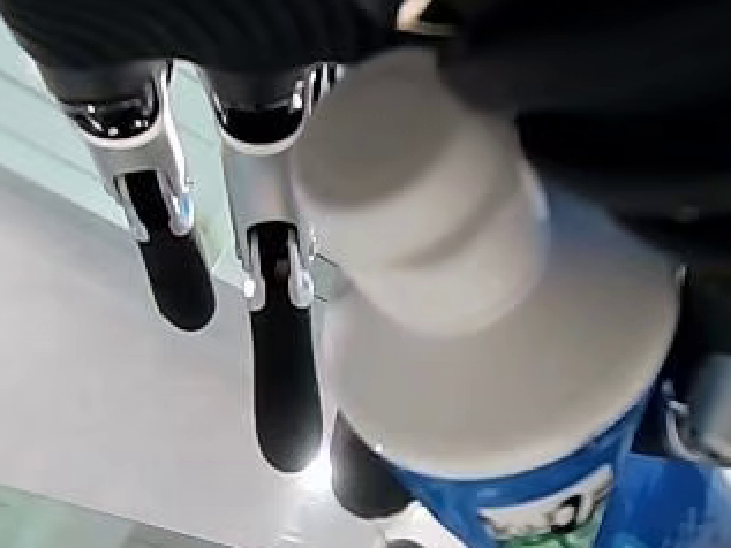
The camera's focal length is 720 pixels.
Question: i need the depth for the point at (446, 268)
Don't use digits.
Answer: Eight centimetres

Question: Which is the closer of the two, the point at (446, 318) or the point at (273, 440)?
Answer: The point at (446, 318)

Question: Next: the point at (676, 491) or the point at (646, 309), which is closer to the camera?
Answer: The point at (646, 309)

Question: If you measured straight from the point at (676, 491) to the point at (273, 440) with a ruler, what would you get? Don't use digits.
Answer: Eight centimetres

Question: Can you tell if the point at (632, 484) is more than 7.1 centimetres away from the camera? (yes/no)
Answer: Yes

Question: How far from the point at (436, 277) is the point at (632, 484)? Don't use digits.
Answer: Five centimetres

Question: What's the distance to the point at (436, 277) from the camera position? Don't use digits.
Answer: Eight centimetres

